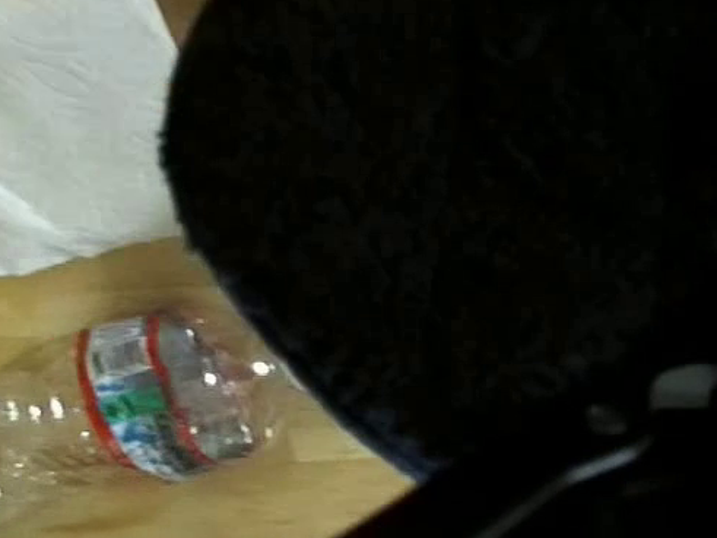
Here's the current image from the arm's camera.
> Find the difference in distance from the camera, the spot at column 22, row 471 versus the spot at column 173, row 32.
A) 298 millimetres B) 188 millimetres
B
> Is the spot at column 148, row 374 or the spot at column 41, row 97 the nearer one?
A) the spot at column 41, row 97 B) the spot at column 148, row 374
A
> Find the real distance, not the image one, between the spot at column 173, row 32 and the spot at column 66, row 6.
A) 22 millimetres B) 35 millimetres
B
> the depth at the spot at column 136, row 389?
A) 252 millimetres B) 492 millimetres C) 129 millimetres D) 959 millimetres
B
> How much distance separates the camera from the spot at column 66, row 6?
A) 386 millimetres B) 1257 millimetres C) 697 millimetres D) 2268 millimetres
A
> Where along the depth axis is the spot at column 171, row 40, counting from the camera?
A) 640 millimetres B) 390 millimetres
B
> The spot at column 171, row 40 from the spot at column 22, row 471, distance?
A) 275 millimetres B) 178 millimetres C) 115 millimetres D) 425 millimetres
A
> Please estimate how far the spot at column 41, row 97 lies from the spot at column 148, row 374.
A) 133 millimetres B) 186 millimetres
A
